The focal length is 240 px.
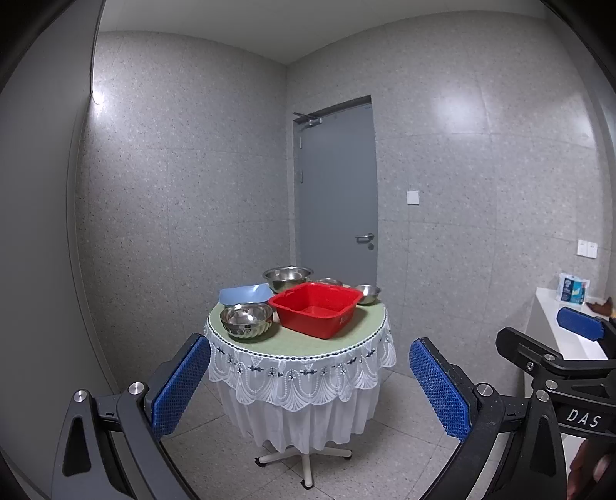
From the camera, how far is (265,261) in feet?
7.827

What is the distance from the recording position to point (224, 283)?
2.079 m

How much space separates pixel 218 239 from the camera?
1972 mm

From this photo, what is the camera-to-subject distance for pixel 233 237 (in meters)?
2.081

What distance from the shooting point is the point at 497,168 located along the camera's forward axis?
1085 millimetres

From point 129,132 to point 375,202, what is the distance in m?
2.072

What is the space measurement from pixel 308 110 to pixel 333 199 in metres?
1.019

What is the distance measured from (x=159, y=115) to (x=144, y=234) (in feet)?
3.171

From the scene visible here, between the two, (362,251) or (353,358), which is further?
(362,251)

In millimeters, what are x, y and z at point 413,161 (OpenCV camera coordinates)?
(770, -766, 1515)

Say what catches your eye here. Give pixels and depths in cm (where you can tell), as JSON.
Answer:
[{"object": "fluted steel bowl", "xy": [246, 320]}, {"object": "round table", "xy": [308, 342], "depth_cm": 63.6}, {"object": "small steel bowl", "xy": [368, 293]}, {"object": "grey door", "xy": [337, 192], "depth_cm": 211.0}, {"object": "pale blue plate", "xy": [243, 294], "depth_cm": 89.7}, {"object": "empty red plastic tub", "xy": [317, 309]}]

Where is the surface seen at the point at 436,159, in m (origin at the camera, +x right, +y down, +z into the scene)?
(0.900, -0.744, 1.386)

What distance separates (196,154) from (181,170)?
20.0cm

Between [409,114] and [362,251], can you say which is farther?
[362,251]

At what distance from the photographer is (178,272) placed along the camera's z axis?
174.8 cm

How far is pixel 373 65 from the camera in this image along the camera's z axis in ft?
4.895

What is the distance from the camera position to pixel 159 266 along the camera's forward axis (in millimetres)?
1618

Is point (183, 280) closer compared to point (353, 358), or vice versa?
point (353, 358)
